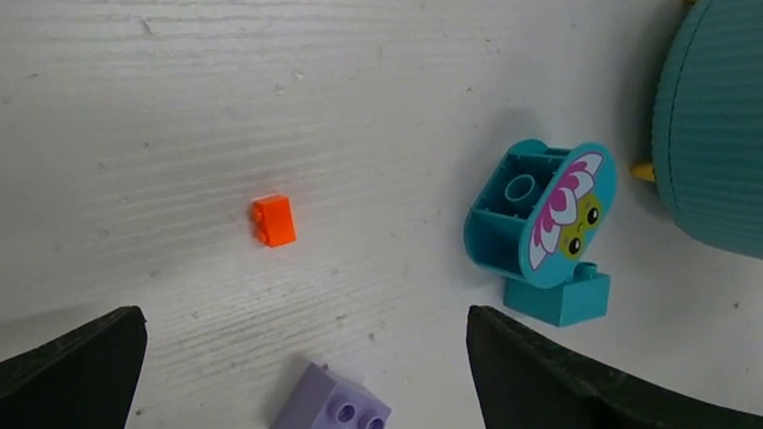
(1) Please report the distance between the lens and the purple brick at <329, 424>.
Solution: 7.8 inches.
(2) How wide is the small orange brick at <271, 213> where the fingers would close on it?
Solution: 0.5 inches.
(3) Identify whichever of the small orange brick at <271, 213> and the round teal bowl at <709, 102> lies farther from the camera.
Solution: The round teal bowl.
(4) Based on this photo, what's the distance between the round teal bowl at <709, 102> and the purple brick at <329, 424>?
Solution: 8.2 inches.
